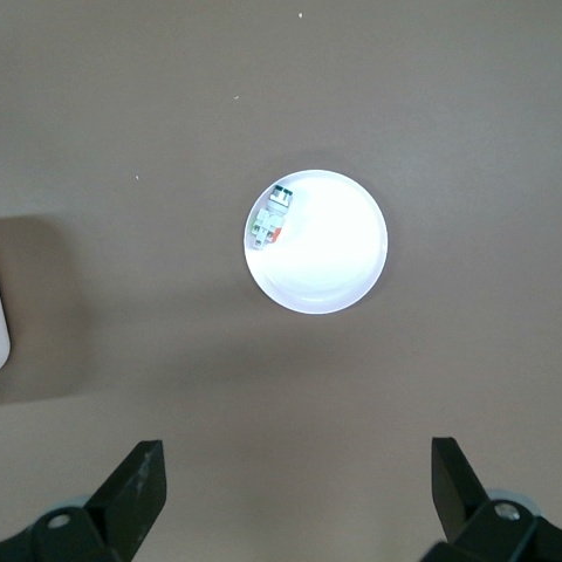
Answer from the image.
in-hand camera vertical offset from the gripper axis to the plate at (323, 262) = 0.035 m up
the plate at (323, 262) horizontal offset from tool tip = 0.009 m right
forward reach from the jaw tips to the plate at (323, 262) = 0.440 m
